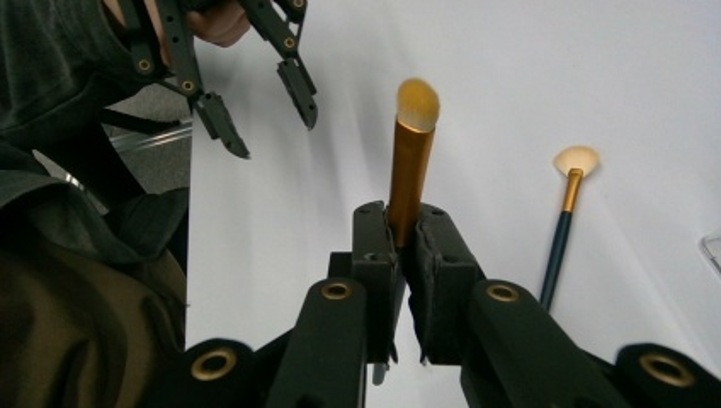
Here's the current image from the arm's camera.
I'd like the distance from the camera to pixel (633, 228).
9.0 inches

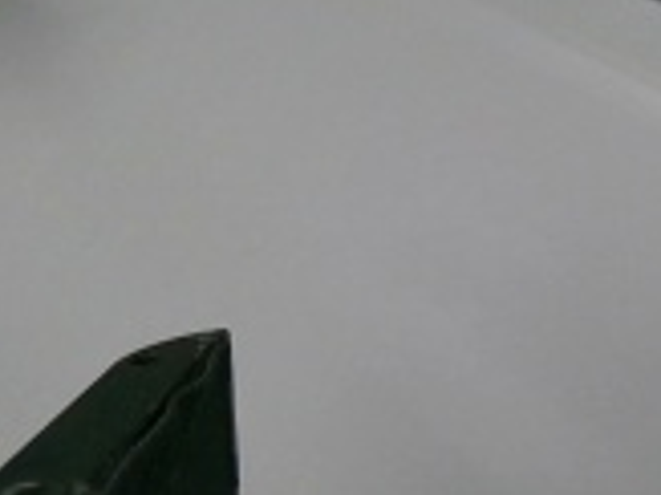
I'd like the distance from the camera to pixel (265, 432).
7.7 inches

